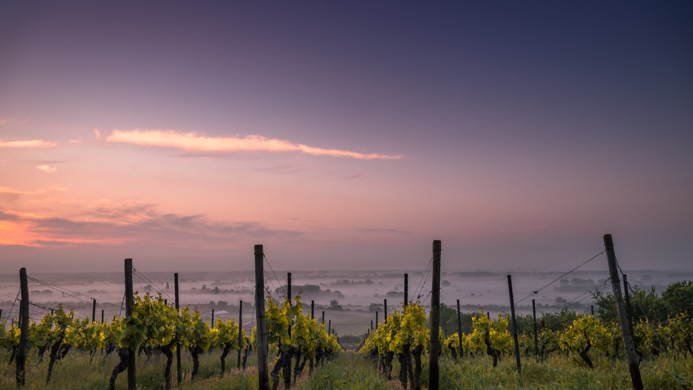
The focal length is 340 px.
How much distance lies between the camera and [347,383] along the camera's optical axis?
11.2 meters

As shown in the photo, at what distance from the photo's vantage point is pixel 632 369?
9.37m

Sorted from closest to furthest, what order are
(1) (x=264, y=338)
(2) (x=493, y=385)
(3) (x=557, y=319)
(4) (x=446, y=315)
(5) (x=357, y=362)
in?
1. (1) (x=264, y=338)
2. (2) (x=493, y=385)
3. (5) (x=357, y=362)
4. (3) (x=557, y=319)
5. (4) (x=446, y=315)

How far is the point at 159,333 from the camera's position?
13047 mm

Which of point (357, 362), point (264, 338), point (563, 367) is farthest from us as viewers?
point (357, 362)

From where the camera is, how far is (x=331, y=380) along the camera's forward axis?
1165cm

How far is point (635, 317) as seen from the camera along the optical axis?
29.0 meters

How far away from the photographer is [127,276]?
12.1 m

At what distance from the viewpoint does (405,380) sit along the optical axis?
1542 centimetres

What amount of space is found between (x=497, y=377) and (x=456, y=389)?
8.16ft

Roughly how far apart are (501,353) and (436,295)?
18.6 metres

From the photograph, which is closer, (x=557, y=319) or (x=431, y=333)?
(x=431, y=333)

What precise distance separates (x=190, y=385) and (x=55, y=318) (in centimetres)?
880

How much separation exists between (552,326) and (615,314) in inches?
260

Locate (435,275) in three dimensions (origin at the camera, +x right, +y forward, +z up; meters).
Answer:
(2.76, 10.67, -2.51)

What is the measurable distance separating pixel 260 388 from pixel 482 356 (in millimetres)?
24455

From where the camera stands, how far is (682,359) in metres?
13.8

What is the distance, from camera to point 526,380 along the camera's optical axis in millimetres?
13688

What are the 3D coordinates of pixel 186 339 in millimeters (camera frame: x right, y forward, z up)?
(-7414, 15992, -6707)

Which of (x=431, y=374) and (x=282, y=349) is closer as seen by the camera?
(x=431, y=374)

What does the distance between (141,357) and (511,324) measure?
164 feet

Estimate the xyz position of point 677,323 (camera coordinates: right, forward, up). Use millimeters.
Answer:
(17693, 18422, -6884)

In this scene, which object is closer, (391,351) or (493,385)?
(493,385)
